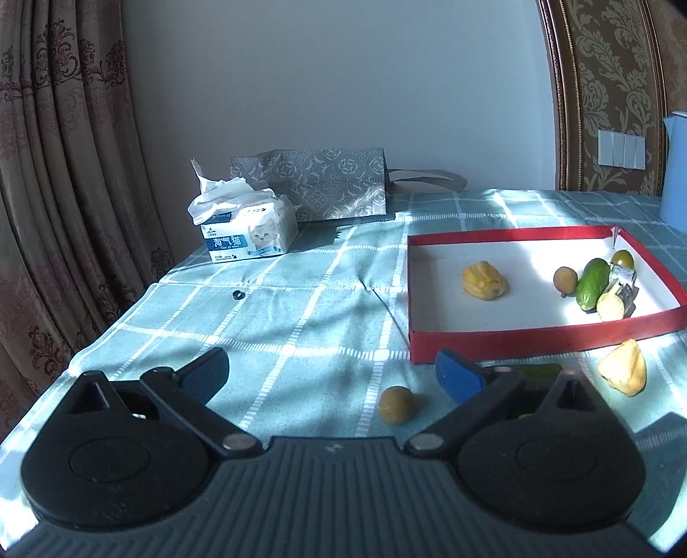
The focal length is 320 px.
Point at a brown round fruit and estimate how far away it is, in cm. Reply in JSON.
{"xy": [397, 405], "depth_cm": 18.8}
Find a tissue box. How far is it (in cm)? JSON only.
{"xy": [253, 231], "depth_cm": 45.3}
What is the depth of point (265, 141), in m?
0.834
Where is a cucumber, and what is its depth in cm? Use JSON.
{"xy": [592, 283], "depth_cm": 23.3}
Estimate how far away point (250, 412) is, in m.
0.225
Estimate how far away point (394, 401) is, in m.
0.190
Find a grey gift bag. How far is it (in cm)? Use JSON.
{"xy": [330, 183], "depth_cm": 54.0}
